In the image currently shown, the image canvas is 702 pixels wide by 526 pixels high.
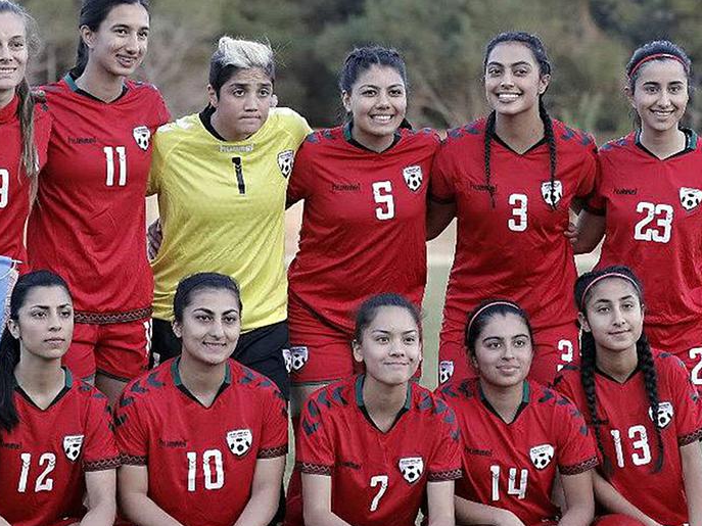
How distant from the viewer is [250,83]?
9345mm

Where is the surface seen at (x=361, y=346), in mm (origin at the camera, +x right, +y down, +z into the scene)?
(32, 265, 8961)

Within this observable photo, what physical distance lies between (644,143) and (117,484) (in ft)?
7.36

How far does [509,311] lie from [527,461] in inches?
19.1

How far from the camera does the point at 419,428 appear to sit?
351 inches

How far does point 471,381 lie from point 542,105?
106cm

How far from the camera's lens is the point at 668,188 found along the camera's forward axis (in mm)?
9503

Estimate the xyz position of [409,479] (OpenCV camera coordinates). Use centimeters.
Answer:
(18, 68, 890)

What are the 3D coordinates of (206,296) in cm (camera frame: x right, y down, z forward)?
(-45, 10, 877)

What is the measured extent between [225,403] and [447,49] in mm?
49700

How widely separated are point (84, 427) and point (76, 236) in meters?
0.80

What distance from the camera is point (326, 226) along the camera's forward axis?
973 centimetres

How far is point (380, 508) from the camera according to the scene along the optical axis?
8917 millimetres

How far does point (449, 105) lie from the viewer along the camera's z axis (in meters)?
58.5

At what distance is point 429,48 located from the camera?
58.4 metres

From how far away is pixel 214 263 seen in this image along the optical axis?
952 centimetres

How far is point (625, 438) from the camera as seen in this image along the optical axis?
918 cm

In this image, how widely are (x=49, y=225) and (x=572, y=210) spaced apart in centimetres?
192
